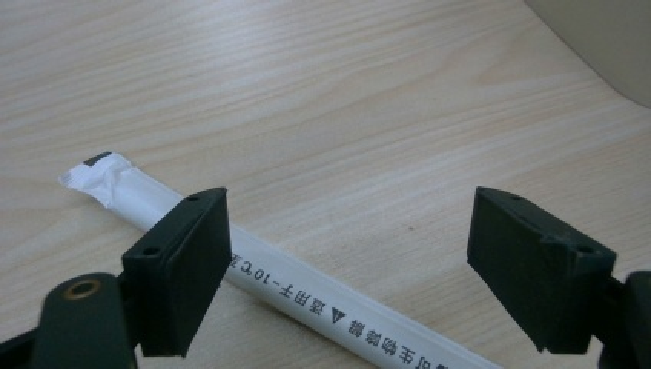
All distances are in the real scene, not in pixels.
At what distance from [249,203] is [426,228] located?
0.074 meters

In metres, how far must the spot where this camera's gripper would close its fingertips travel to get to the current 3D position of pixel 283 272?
0.034

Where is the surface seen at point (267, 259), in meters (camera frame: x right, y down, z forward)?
(-0.021, 0.027, 0.121)

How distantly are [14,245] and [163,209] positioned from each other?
6.3cm

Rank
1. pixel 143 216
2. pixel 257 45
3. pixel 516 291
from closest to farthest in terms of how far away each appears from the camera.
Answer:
pixel 516 291, pixel 143 216, pixel 257 45

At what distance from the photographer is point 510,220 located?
0.080 metres

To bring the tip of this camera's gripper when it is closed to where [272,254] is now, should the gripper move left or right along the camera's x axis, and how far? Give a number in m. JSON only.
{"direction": "left", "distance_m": 0.029}

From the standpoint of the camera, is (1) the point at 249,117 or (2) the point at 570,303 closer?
(2) the point at 570,303

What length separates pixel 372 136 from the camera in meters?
0.157

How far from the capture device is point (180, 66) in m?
0.176

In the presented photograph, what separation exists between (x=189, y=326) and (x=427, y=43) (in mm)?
179

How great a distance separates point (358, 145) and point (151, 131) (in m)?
0.098

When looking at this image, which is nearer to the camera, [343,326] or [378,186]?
[343,326]

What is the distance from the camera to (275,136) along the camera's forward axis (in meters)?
0.157

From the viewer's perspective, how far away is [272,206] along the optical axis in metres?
0.141

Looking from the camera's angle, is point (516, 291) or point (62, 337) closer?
point (62, 337)

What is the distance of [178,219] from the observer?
0.078m

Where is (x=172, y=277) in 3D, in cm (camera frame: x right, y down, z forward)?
(-3.0, 1.8, 6.5)

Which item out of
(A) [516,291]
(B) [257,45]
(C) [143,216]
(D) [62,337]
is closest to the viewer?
(D) [62,337]

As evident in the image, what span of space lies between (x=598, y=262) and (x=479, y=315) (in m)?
0.069

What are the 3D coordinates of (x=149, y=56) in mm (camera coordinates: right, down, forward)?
(-95, -70, 179)

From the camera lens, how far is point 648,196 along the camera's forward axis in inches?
5.64

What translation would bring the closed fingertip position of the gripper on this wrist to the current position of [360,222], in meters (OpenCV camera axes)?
(0.005, 0.008, 0.024)

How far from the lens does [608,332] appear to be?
63mm

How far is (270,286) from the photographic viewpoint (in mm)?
114

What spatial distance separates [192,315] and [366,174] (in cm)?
9.4

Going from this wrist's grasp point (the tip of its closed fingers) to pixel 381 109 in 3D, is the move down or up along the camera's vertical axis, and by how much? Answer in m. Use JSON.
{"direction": "up", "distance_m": 0.044}
